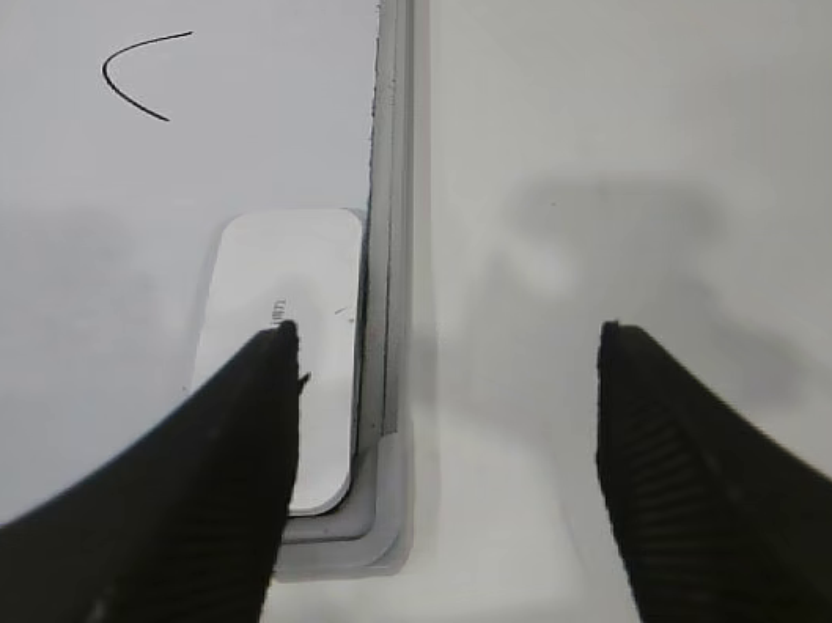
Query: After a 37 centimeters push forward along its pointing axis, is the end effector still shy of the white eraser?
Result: No.
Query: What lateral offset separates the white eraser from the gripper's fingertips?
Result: 6.3 centimeters left to line up with the white eraser.
